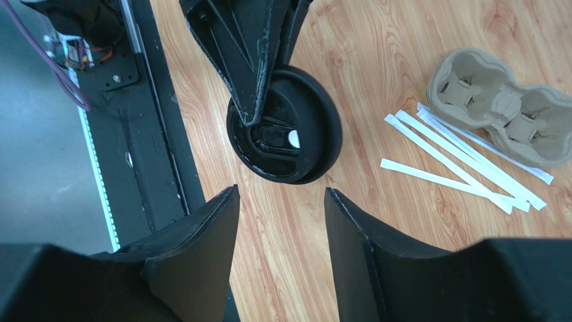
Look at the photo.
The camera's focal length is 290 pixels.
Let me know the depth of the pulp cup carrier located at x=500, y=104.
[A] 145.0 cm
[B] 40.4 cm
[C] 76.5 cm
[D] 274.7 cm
B
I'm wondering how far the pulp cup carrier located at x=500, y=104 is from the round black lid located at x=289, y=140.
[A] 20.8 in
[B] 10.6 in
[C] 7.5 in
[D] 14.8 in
D
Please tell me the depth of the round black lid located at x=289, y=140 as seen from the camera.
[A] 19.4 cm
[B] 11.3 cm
A
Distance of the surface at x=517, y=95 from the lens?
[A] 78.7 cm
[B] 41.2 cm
B
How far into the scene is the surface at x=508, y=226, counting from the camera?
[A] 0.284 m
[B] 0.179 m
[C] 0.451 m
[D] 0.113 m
C
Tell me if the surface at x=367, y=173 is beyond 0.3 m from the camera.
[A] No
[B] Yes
B
